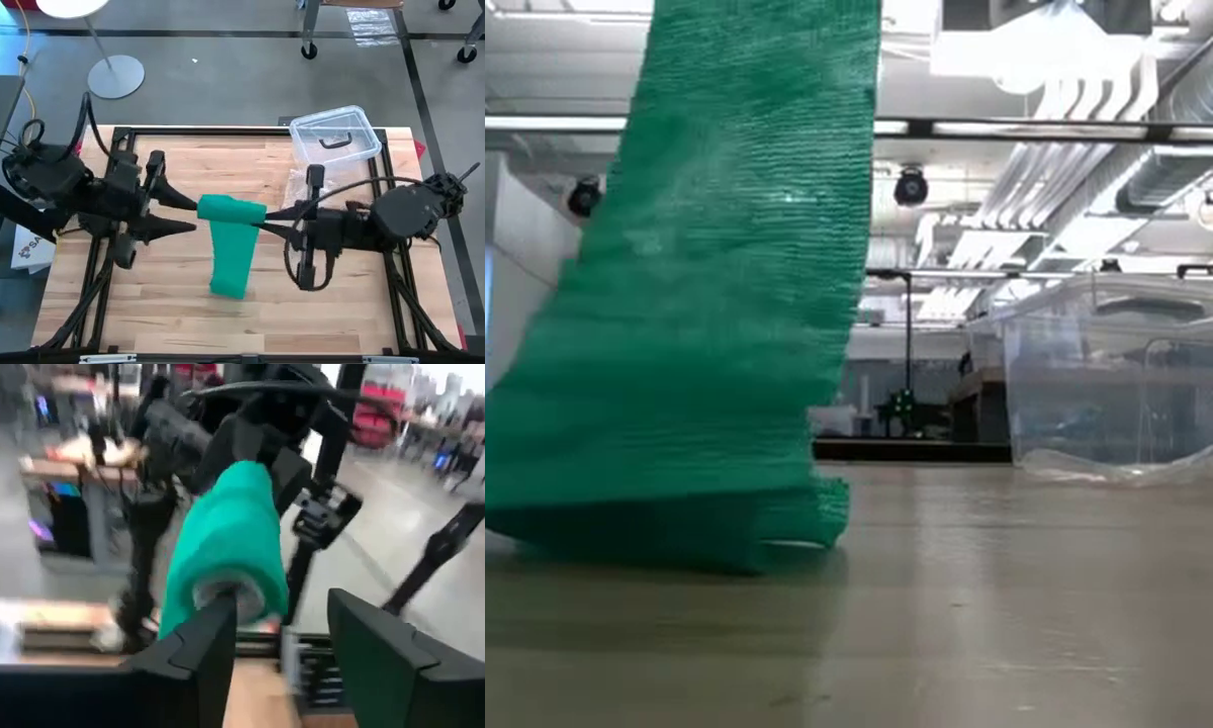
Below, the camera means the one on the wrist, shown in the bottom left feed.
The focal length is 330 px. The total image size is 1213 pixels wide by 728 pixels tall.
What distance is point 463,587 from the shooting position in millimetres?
2817

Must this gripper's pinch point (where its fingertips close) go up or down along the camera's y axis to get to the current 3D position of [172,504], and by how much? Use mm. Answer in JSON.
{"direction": "up", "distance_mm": 92}

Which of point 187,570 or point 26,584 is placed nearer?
point 187,570

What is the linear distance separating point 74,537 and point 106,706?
7.609 feet

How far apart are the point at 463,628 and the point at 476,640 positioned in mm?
123

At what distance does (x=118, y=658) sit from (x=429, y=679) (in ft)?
2.627

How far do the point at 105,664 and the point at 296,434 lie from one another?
2.238ft

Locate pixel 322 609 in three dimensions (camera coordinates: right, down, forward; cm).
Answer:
(56.3, 44.2, 227.6)

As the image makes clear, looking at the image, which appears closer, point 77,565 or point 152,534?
point 152,534

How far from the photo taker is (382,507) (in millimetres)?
4125

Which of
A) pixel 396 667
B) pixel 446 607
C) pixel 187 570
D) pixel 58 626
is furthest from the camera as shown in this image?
pixel 446 607

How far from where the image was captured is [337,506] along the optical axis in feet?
0.910

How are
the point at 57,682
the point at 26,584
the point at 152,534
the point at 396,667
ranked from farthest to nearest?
the point at 26,584 > the point at 152,534 > the point at 396,667 > the point at 57,682

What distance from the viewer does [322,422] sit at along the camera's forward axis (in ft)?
0.880

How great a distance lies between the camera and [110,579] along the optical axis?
2.129m

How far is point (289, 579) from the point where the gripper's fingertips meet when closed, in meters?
0.607

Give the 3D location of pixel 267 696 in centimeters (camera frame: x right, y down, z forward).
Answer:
(5.5, 33.6, 72.0)

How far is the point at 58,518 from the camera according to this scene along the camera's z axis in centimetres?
203.8

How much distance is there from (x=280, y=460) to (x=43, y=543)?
7.658 ft

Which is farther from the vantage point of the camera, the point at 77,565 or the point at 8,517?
the point at 8,517

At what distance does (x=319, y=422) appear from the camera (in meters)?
0.268

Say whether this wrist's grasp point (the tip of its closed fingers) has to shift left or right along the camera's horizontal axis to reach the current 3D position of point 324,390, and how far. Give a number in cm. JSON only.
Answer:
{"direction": "right", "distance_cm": 5.2}

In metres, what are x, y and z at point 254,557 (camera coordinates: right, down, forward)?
(0.004, 0.004, 0.121)

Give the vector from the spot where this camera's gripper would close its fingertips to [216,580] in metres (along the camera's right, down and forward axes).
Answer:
(-0.022, -0.007, 0.012)

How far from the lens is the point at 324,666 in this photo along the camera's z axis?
838 mm

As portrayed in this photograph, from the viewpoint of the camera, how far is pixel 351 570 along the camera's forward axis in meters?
2.779

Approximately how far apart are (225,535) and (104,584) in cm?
212.4
